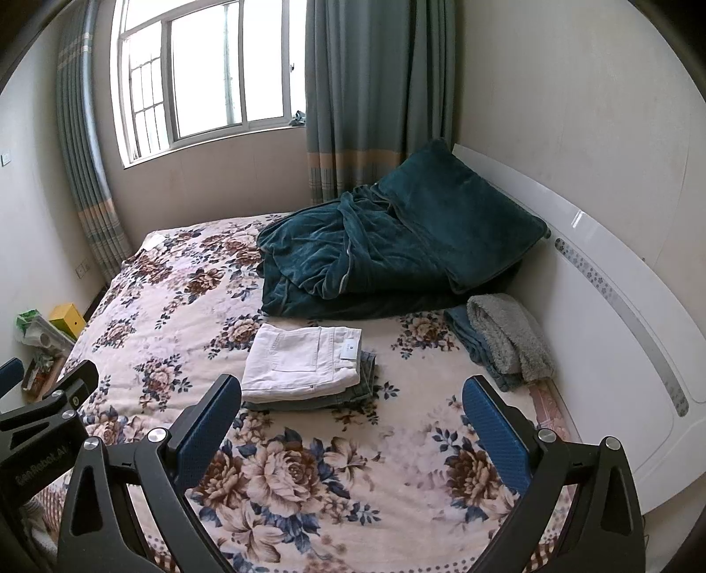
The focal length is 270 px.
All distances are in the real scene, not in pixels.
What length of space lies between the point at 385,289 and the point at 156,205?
70.83 inches

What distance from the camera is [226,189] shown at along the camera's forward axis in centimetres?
156.7

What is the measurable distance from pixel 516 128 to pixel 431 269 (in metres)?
0.77

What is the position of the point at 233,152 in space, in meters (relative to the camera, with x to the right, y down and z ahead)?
(-0.751, -0.926, 1.427)

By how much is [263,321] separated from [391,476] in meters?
0.61

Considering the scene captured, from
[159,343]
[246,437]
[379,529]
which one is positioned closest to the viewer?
[379,529]

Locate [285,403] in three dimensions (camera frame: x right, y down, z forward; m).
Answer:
(-0.160, 0.259, 0.616)

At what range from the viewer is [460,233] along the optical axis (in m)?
0.85

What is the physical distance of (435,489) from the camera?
0.47m

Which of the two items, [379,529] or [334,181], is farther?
[334,181]

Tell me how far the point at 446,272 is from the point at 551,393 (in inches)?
21.55

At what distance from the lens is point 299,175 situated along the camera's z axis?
62.55 inches

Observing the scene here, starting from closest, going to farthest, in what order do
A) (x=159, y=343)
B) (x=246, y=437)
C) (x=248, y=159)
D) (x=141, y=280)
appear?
(x=246, y=437) < (x=159, y=343) < (x=141, y=280) < (x=248, y=159)

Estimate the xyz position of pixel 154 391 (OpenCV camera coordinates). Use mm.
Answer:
(-592, 282, 619)

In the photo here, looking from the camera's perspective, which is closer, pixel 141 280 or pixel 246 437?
pixel 246 437

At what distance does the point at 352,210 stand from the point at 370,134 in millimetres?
691

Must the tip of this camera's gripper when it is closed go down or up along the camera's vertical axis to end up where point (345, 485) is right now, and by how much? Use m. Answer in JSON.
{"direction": "down", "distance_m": 0.374}

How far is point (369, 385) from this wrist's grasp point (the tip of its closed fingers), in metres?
0.56

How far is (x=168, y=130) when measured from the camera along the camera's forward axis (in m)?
1.29

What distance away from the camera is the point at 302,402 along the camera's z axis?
2.019 ft

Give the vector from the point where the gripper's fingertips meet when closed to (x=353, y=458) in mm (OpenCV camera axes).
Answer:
(5, 329, 410)

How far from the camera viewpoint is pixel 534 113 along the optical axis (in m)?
0.68

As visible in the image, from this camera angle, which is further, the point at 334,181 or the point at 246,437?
the point at 334,181

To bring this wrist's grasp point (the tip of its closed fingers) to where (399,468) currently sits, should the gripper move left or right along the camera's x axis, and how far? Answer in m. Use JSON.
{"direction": "right", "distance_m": 0.107}

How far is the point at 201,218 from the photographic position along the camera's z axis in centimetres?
166.3

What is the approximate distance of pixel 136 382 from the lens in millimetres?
630

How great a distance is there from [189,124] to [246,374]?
179.1 cm
